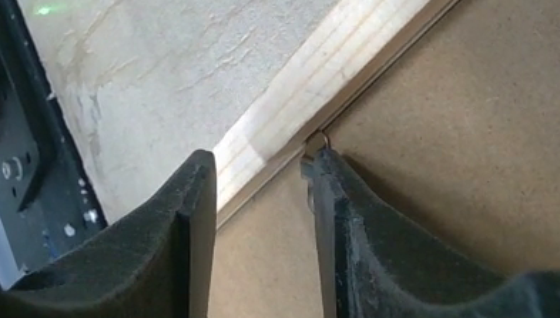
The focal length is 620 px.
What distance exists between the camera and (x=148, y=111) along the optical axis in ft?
0.785

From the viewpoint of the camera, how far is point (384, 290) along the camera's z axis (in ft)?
0.229

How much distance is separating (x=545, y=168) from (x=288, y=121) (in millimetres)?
61

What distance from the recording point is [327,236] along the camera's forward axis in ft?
0.387

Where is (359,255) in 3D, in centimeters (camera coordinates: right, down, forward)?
(1.1, 1.3, 8.7)

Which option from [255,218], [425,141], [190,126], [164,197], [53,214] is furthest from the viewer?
[53,214]

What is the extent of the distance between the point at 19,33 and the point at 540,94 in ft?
0.947

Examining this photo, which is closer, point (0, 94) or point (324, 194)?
point (324, 194)

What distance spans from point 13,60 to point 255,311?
20.8cm

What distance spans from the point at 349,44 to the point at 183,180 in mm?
45

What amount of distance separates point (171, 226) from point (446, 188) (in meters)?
0.062

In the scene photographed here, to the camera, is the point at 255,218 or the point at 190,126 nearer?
the point at 255,218

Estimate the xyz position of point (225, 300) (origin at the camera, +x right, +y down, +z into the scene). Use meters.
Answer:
(-0.018, 0.047, 0.215)

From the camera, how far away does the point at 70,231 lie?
31.9 centimetres

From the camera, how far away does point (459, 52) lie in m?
0.120

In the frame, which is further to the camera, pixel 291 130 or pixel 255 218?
pixel 255 218

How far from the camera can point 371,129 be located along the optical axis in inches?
5.60

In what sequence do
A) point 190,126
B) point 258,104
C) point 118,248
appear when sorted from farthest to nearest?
point 190,126, point 258,104, point 118,248

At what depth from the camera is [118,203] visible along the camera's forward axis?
0.914 feet

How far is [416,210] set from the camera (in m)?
0.138

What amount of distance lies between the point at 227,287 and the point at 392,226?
0.124m

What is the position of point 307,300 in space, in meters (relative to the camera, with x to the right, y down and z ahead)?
(0.008, 0.040, 0.180)

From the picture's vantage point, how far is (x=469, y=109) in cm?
12.2
